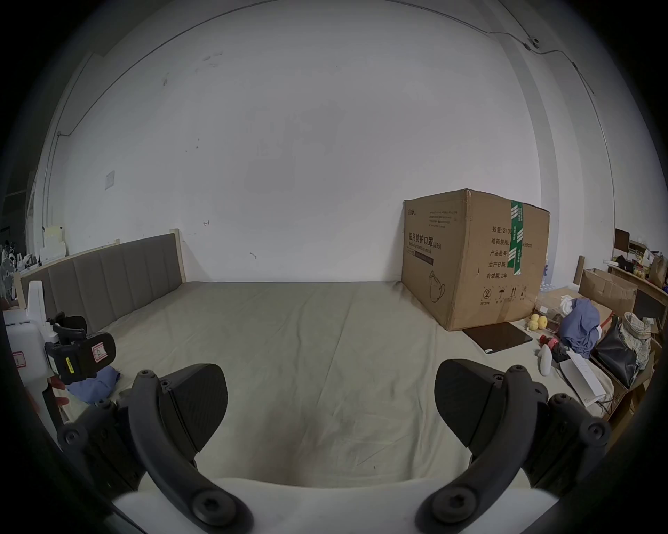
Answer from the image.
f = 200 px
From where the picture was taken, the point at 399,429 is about 0.283 m away.
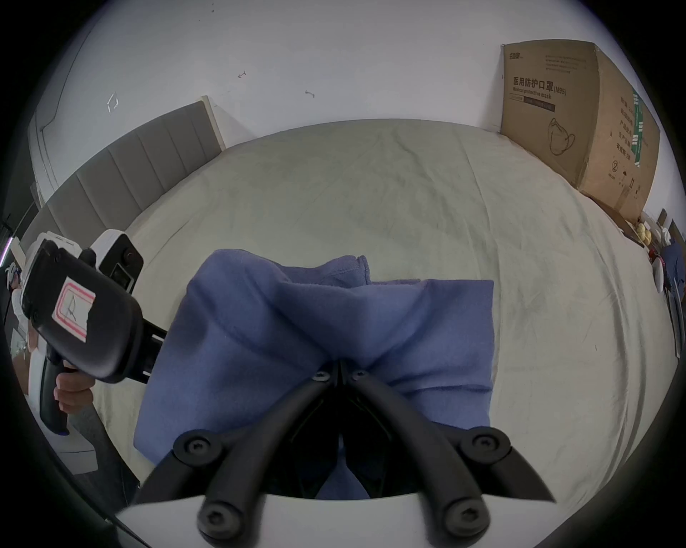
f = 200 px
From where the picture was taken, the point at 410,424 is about 0.052 m away.
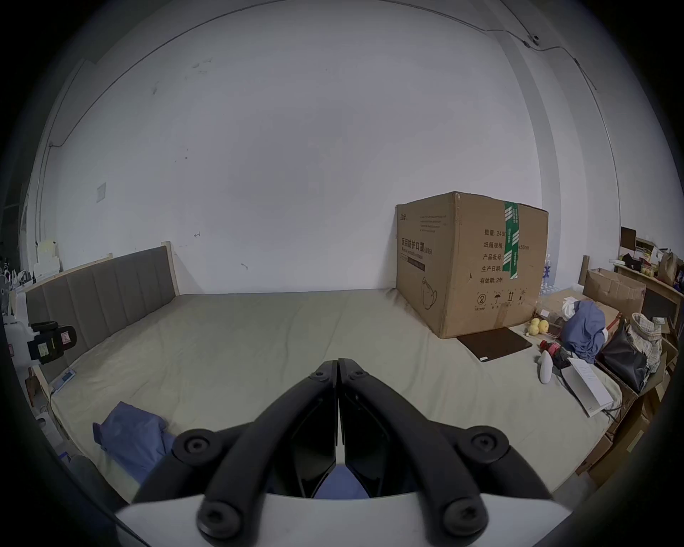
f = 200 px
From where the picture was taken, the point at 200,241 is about 1.079 m away.
